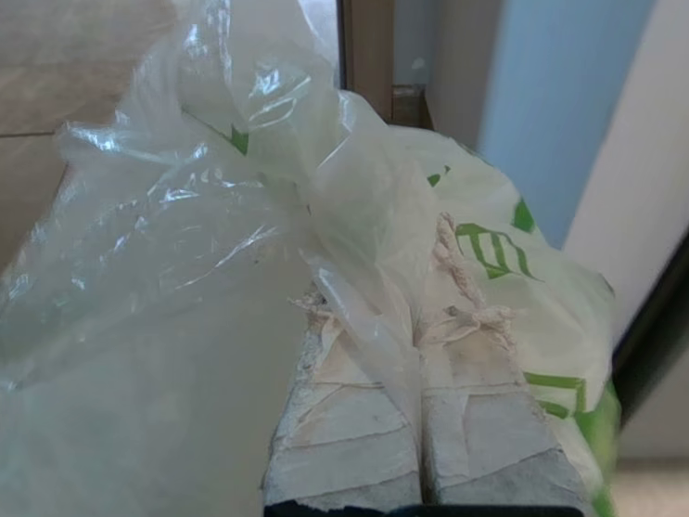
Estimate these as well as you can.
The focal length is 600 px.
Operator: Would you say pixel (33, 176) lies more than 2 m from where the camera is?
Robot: nope
